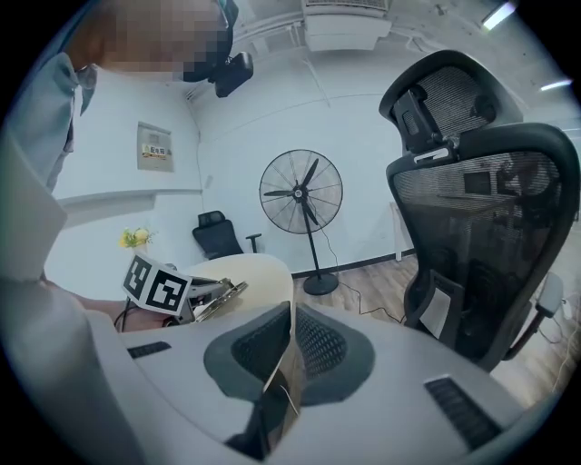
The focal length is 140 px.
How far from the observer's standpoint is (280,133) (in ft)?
4.825

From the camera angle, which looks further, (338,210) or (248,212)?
(248,212)

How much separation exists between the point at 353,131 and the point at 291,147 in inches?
30.66

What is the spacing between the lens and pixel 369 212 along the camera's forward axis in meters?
1.536

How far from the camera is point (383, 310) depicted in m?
0.970

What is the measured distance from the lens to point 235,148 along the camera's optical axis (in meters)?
1.578

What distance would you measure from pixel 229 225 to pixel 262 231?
1.567 feet

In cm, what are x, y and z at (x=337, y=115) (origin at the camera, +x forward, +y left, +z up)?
(132.3, -52.9, 142.7)

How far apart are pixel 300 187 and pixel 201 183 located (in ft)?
4.672

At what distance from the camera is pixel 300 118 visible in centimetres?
139.3

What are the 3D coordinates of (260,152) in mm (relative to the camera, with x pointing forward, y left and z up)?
(1557, 424, 1022)

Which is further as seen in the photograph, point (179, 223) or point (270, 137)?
point (270, 137)

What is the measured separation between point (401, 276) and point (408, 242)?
1.794 ft

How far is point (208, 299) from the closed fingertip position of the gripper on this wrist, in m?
0.227

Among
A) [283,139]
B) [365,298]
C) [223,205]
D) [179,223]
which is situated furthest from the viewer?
[223,205]

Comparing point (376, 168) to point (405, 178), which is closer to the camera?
point (405, 178)

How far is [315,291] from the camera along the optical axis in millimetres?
1441

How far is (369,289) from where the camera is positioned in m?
1.270

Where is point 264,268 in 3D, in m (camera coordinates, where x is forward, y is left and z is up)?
(0.545, 0.119, -0.145)

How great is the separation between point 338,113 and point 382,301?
2.120 metres

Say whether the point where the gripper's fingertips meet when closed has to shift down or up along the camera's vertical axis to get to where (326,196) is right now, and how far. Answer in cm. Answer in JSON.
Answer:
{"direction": "up", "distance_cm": 39.7}

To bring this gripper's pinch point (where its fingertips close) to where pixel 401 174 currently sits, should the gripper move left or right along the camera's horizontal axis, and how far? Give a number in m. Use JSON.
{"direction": "right", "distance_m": 0.337}

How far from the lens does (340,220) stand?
161.3 cm

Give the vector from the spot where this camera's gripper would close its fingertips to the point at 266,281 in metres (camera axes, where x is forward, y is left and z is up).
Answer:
(0.328, 0.083, -0.109)

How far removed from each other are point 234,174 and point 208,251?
3.397 feet

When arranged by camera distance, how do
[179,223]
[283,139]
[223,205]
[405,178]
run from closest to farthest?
[405,178]
[179,223]
[283,139]
[223,205]

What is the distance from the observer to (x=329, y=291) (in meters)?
1.386
